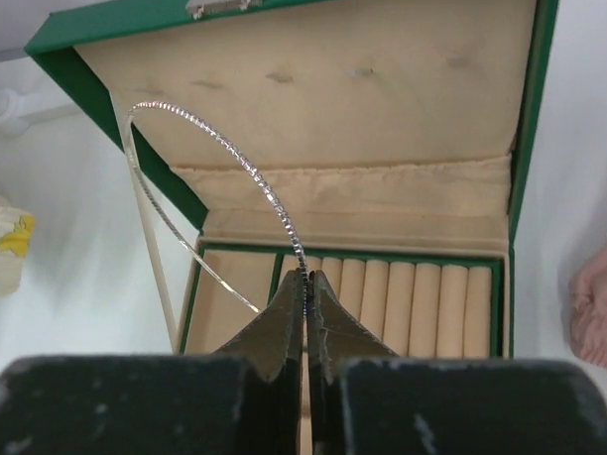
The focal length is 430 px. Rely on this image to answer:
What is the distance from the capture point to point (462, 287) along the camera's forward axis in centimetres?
26.2

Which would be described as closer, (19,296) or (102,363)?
(102,363)

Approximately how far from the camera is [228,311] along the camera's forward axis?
0.325 metres

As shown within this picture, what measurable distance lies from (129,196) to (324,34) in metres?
0.338

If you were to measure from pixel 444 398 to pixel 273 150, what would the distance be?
23.7cm

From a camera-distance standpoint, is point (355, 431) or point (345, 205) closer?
point (355, 431)

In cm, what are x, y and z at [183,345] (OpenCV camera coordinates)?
(-8.8, 8.7, 31.6)

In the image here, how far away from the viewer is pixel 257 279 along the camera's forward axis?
1.045 ft

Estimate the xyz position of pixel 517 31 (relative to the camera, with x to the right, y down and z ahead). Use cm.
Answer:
(8.2, -7.6, 16.3)

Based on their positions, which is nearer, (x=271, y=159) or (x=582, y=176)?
(x=271, y=159)

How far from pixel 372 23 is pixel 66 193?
0.438 metres

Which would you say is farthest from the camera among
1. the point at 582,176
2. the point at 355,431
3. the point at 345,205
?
the point at 582,176

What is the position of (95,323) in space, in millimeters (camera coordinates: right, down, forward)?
(-205, 95, 424)

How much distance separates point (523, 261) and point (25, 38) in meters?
0.698

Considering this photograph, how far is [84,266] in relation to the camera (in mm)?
451

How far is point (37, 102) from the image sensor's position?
53.0 cm

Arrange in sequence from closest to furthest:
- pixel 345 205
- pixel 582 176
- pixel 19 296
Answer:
pixel 345 205
pixel 582 176
pixel 19 296

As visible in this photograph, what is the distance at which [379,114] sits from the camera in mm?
216

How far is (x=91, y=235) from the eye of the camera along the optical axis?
460 mm

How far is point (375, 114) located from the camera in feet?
0.712

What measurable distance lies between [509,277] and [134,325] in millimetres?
329

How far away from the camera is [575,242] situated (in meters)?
0.295

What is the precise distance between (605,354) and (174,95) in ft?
0.949
